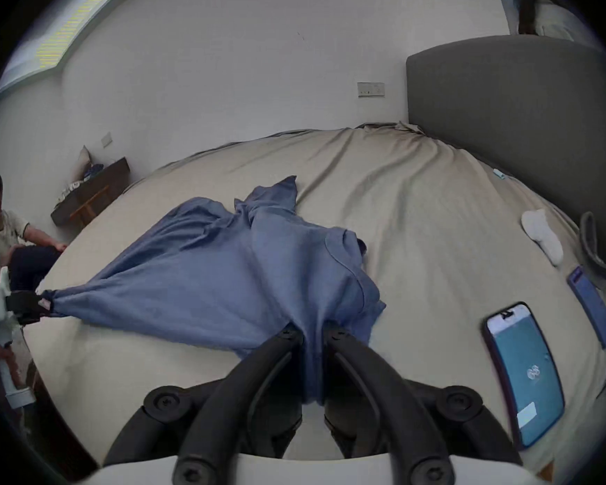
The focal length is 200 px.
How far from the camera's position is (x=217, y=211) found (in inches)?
13.31

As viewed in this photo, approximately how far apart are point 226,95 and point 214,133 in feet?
0.920

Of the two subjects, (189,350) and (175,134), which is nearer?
(189,350)

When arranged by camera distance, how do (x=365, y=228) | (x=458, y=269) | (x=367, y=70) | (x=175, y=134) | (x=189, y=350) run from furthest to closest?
(x=175, y=134), (x=367, y=70), (x=365, y=228), (x=458, y=269), (x=189, y=350)

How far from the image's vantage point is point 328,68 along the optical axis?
0.888 metres

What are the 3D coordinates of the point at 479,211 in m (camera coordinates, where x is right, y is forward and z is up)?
(0.333, 0.271, 0.059)

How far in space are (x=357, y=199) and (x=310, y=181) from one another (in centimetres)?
13.9

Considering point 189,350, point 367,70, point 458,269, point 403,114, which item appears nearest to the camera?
point 189,350

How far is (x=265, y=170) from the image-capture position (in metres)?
0.578

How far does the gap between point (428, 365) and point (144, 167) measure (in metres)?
2.006

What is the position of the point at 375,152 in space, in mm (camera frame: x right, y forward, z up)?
(238, 580, 296)

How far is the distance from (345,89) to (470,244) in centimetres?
121.6

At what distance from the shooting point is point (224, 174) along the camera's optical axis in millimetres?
628

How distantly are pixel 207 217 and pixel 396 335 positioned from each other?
1.130 ft

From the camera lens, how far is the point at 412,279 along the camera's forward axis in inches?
8.01

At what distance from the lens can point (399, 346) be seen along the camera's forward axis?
151mm

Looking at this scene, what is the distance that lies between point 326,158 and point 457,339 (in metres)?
0.578

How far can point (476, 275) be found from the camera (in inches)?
7.17

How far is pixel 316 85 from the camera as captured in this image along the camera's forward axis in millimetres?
965

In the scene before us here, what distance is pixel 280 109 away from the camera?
106.8 centimetres

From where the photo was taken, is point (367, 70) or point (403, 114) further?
point (403, 114)

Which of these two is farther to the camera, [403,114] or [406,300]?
[403,114]

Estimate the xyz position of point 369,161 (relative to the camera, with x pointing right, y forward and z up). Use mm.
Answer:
(186, 510, 229)
